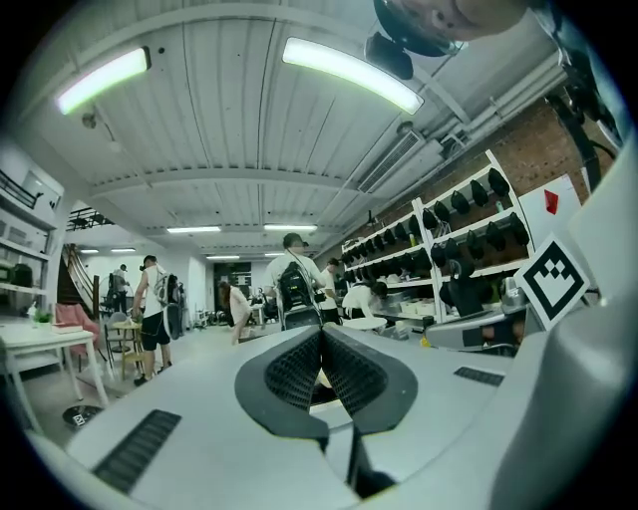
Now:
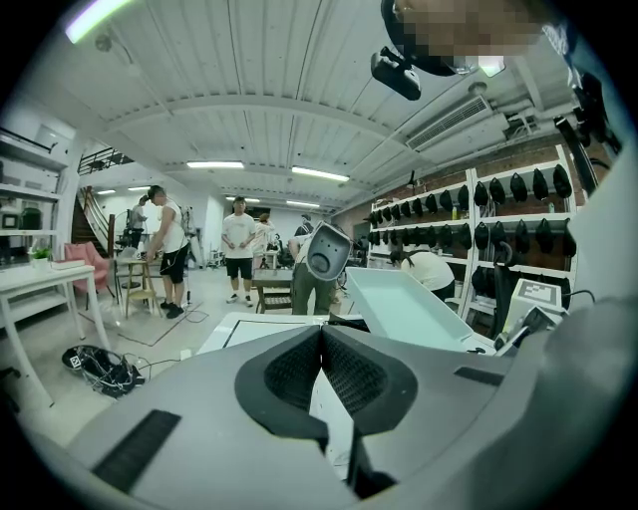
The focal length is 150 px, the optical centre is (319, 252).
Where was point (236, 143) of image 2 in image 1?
[211, 209]
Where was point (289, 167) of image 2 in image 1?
[262, 225]
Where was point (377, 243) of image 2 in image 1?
[353, 281]
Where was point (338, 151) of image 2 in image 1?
[303, 206]
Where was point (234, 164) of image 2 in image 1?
[211, 228]
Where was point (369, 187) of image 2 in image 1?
[338, 229]
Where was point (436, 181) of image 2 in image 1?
[392, 214]
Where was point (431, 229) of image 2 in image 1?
[394, 259]
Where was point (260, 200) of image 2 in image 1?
[240, 256]
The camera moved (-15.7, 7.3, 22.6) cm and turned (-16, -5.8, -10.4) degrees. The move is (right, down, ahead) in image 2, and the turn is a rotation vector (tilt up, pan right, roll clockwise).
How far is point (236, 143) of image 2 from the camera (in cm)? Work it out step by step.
Match in image 1: (211, 209)
Lens distortion: too large to triangulate
Estimated depth ~ 252.0 cm
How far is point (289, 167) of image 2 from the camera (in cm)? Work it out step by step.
Match in image 1: (262, 225)
Lens distortion: too large to triangulate
Estimated depth ~ 365.6 cm
